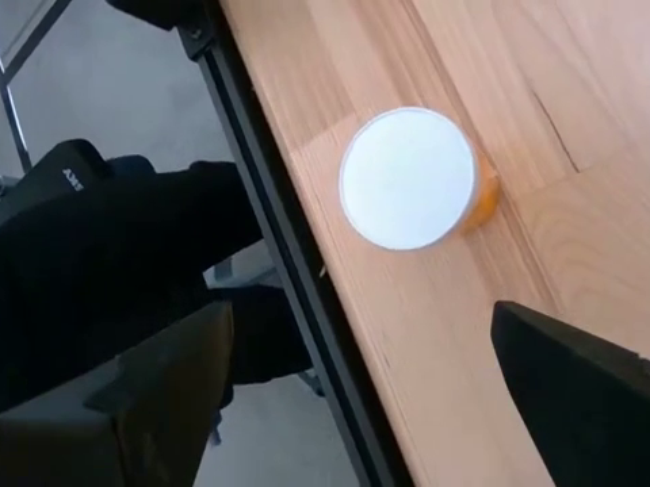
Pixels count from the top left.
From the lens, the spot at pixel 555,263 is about 176 millimetres away.
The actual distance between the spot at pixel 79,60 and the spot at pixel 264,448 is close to 1478 millimetres.
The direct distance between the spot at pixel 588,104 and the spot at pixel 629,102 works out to 13 millimetres.
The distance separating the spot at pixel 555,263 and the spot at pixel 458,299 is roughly 43 millimetres.
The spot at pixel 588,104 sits 167 millimetres from the camera.
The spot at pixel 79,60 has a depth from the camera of 1595 millimetres.
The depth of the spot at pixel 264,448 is 1173 millimetres.
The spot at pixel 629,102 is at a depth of 160 millimetres.
